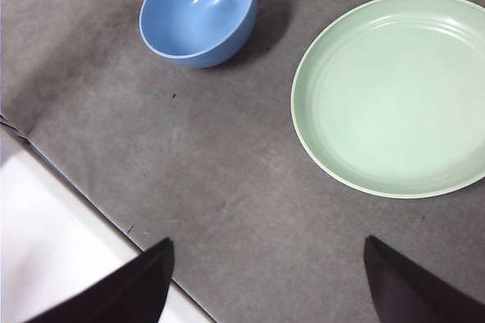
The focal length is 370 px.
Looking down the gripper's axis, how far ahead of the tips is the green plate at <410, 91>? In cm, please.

about 24.4 cm

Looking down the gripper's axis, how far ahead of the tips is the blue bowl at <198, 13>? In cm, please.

about 39.0 cm

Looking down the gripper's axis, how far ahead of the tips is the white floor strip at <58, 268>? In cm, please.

about 23.0 cm

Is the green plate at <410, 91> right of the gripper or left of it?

right

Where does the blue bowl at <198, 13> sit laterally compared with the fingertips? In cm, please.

left: 8.7 cm

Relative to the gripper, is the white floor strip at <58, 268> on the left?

yes

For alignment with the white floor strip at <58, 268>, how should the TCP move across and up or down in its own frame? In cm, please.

left: 22.9 cm / down: 18.4 cm

